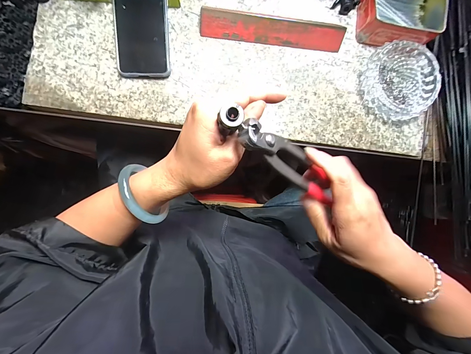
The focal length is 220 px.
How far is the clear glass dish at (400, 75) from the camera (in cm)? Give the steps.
Edge pixels: (360, 80), (441, 80)
True size ≈ 13.3 cm
Apparent size = 441 - 360 = 81 px
Distance from the camera = focal length × true size / apparent size = 220 × 13.3 / 81 = 36.1 cm
